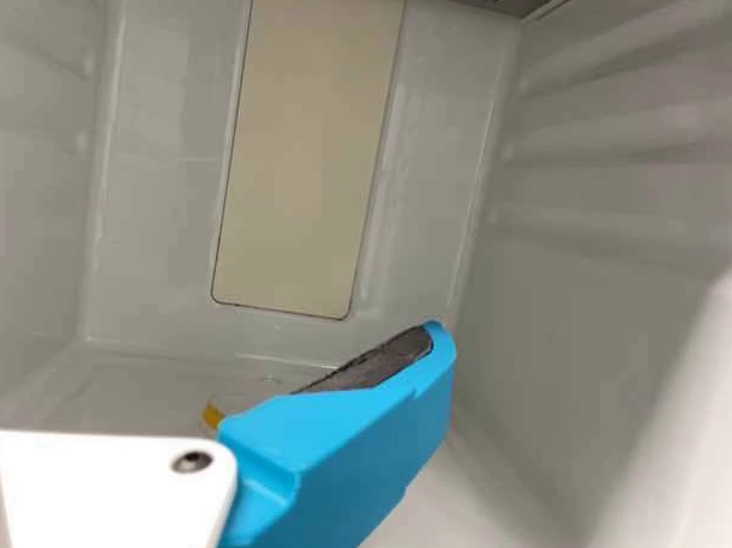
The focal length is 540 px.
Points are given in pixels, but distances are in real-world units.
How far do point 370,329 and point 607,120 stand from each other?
0.652 feet

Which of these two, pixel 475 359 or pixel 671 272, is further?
pixel 475 359

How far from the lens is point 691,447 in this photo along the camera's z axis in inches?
7.24

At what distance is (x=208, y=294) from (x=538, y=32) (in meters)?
0.269

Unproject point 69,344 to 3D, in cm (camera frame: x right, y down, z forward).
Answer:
(-19.1, 4.6, 34.8)

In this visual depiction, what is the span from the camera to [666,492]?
0.627ft

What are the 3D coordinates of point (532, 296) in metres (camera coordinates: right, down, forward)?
(0.092, 0.013, 0.303)

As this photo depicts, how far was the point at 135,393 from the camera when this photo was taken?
30.9cm

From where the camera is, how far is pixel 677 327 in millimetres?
198

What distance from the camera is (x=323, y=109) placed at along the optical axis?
352mm

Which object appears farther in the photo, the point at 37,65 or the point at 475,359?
the point at 475,359

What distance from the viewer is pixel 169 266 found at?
36.2cm

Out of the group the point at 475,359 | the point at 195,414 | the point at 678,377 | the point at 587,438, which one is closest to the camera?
the point at 678,377

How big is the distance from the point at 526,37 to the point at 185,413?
0.307m

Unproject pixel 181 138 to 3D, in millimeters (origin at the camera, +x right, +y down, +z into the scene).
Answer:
(-119, -87, 349)

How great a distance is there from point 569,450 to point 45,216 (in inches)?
11.63

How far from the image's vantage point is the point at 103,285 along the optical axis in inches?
14.13

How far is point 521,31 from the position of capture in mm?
352

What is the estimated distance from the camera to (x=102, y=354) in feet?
1.170

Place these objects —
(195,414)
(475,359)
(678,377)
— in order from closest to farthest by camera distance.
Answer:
(678,377) → (195,414) → (475,359)

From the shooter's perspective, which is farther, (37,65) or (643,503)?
(37,65)

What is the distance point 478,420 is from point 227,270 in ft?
0.625

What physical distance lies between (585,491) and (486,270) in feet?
0.513
